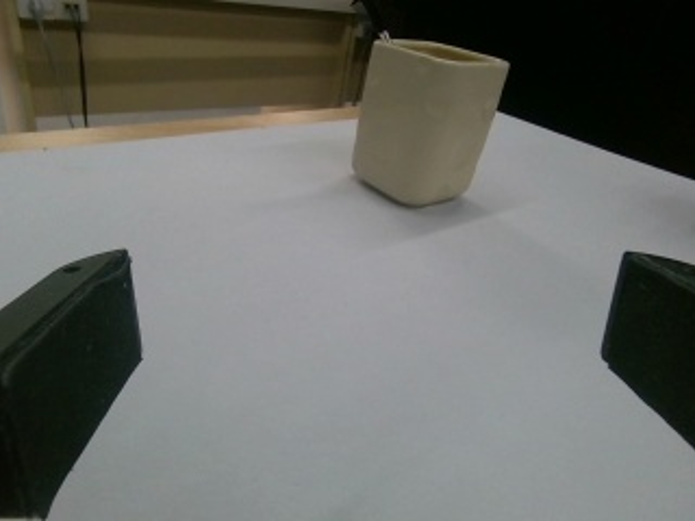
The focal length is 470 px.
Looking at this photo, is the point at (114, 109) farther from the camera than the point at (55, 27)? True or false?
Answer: true
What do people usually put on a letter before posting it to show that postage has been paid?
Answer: A postage stamp
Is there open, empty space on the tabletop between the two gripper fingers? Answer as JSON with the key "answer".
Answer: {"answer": "yes"}
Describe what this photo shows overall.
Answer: A cream-coloured container with rounded corners stands on a pale, smooth tabletop. Two dark gripper fingers reach in from the left and right edges. Behind the table are a tan surface with cords hanging down at the left and a very dark area at the right.
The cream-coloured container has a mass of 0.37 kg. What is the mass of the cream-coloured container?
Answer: The cream-coloured container has a mass of 0.37 kg.
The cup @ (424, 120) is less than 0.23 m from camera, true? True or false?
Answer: false
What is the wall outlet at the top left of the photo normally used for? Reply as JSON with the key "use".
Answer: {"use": "supplying electricity to plugged-in devices"}
